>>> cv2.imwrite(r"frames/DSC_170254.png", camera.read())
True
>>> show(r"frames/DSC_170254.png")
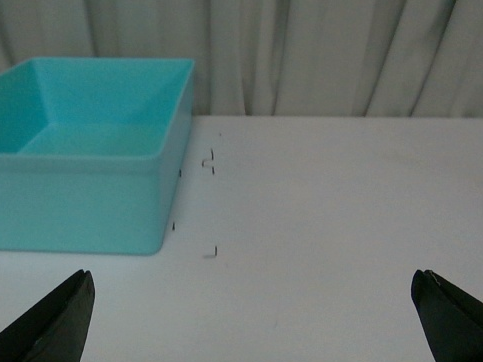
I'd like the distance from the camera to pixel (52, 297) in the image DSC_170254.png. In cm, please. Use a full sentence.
From the lens, pixel (52, 297) in the image DSC_170254.png is about 8.2 centimeters away.
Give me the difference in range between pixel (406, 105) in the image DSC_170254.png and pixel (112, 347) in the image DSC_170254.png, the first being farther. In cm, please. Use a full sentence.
Along the optical axis, pixel (406, 105) in the image DSC_170254.png lies beyond pixel (112, 347) in the image DSC_170254.png by 37.4 centimeters.
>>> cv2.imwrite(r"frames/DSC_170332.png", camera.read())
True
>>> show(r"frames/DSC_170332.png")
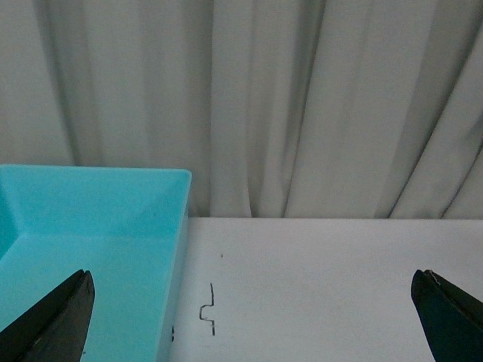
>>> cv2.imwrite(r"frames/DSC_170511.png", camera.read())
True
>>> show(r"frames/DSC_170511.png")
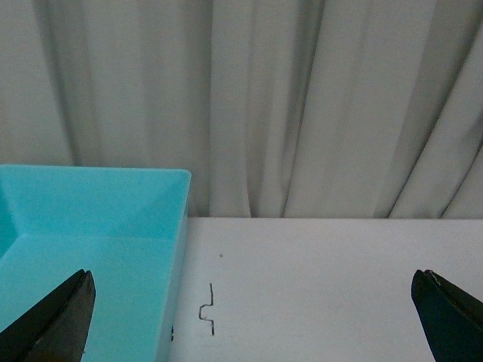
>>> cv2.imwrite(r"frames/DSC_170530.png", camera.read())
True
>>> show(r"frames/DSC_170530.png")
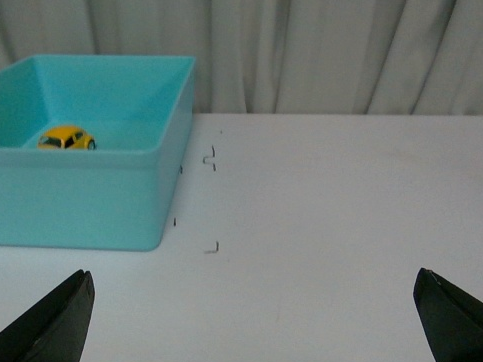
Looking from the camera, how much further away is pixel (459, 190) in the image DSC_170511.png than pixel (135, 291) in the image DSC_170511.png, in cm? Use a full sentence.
How much farther pixel (459, 190) in the image DSC_170511.png is than pixel (135, 291) in the image DSC_170511.png from the camera: 14.7 centimeters.
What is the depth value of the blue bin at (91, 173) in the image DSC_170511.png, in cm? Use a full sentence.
The blue bin at (91, 173) in the image DSC_170511.png is at a depth of 47.0 centimeters.
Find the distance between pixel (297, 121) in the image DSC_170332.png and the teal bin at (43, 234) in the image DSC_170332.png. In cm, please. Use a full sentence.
The vector from pixel (297, 121) in the image DSC_170332.png to the teal bin at (43, 234) in the image DSC_170332.png has a length of 36.3 centimeters.
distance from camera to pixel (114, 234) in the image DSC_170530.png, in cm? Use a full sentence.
The estimated depth of pixel (114, 234) in the image DSC_170530.png from the camera is 35.1 centimeters.
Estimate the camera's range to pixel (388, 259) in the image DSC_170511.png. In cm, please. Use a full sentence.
From the lens, pixel (388, 259) in the image DSC_170511.png is about 51.8 centimeters away.
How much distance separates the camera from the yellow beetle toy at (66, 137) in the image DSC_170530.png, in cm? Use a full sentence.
As far as I can tell, the yellow beetle toy at (66, 137) in the image DSC_170530.png is 50.6 centimeters from the camera.
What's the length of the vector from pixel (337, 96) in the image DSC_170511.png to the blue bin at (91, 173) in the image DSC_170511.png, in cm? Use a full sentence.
The segment joining pixel (337, 96) in the image DSC_170511.png and the blue bin at (91, 173) in the image DSC_170511.png has a length of 30.4 centimeters.
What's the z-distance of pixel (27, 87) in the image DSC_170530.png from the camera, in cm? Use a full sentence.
The camera is separated from pixel (27, 87) in the image DSC_170530.png by 55.5 centimeters.
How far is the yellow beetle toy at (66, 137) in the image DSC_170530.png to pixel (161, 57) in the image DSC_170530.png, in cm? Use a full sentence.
Pixel (161, 57) in the image DSC_170530.png lies at a distance from the yellow beetle toy at (66, 137) in the image DSC_170530.png of about 17.5 centimeters.
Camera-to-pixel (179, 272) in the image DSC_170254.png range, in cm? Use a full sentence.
The distance between the lens and pixel (179, 272) in the image DSC_170254.png is 34.8 centimeters.
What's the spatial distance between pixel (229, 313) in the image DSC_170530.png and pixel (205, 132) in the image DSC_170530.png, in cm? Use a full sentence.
distance from pixel (229, 313) in the image DSC_170530.png to pixel (205, 132) in the image DSC_170530.png is roughly 35.0 centimeters
